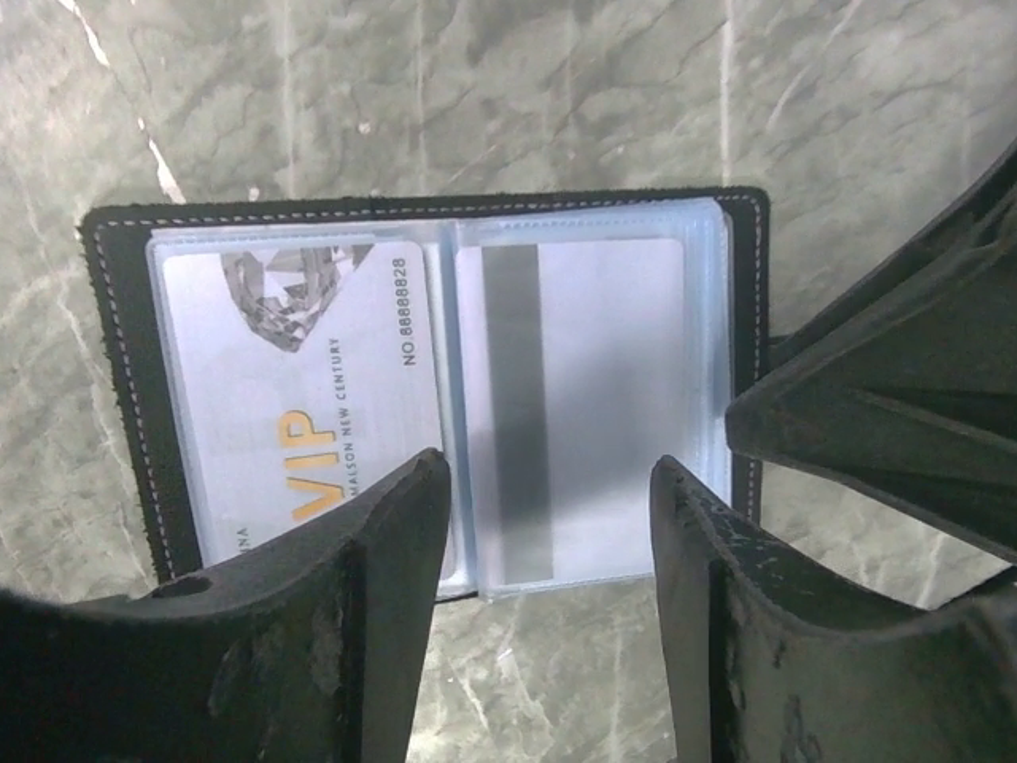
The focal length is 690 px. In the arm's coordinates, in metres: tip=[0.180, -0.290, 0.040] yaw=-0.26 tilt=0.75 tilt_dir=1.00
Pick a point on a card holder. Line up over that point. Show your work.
Card holder: at (525, 333)
Spot straight below the gripper: (527, 439)
Gap right in the image ≈ 0.000 m
Gap up in the image ≈ 0.027 m
Image right, in the arm's axes = (cos(yaw), sin(yaw)) = (cos(-0.26), sin(-0.26)) = (0.966, -0.257)
Image up, in the arm's axes = (-sin(yaw), cos(yaw)) = (0.257, 0.966)
Move = gap right × image right + gap up × image up = 0.000 × (0.966, -0.257) + 0.027 × (0.257, 0.966) = (0.007, 0.026) m
New position = tip + move = (0.180, -0.290) + (0.007, 0.026) = (0.187, -0.264) m
Length of the move = √(0.007² + 0.026²) = 0.027 m
Already lined up (within 0.02 m)? 0.027 ≥ 0.02, so no
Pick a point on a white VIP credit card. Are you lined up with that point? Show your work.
White VIP credit card: at (294, 321)
Spot straight below the gripper: (527, 439)
Gap right in the image ≈ -0.051 m
Gap up in the image ≈ 0.030 m
Image right, in the arm's axes = (cos(yaw), sin(yaw)) = (cos(-0.26), sin(-0.26)) = (0.966, -0.257)
Image up, in the arm's axes = (-sin(yaw), cos(yaw)) = (0.257, 0.966)
Move = gap right × image right + gap up × image up = -0.051 × (0.966, -0.257) + 0.030 × (0.257, 0.966) = (-0.042, 0.042) m
New position = tip + move = (0.180, -0.290) + (-0.042, 0.042) = (0.138, -0.248) m
Length of the move = √((-0.042)² + 0.042²) = 0.059 m
Lined up (within 0.02 m)? 0.059 ≥ 0.02, so no
